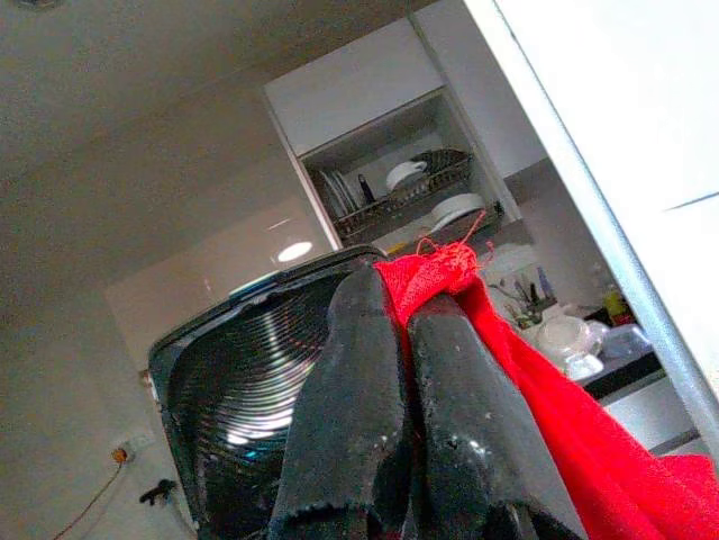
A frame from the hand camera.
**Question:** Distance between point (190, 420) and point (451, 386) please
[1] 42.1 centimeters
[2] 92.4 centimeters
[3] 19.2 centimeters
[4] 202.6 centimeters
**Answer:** 2

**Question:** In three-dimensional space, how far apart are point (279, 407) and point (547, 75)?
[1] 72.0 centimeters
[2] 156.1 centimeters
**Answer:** 1

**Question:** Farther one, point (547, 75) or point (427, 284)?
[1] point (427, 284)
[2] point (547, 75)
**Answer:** 2

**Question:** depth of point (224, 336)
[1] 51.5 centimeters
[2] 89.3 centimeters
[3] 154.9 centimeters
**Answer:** 2

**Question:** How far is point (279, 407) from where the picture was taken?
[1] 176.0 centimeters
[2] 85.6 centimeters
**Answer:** 2

